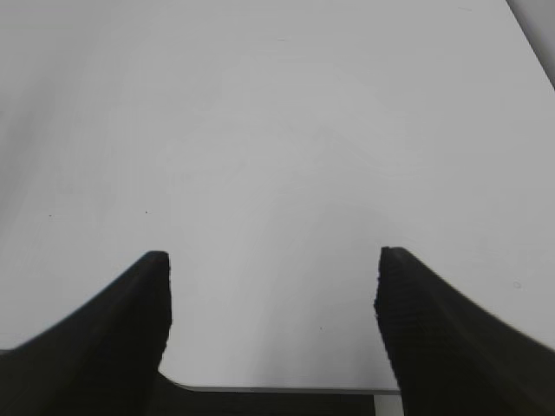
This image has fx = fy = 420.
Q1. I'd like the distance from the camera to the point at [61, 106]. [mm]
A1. 517 mm

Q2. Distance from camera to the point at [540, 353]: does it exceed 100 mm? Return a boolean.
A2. False

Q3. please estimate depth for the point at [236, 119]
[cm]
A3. 49.3 cm

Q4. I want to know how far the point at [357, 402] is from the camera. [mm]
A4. 325 mm

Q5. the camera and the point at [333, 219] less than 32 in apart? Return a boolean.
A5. True

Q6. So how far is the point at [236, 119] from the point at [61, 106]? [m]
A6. 0.215 m

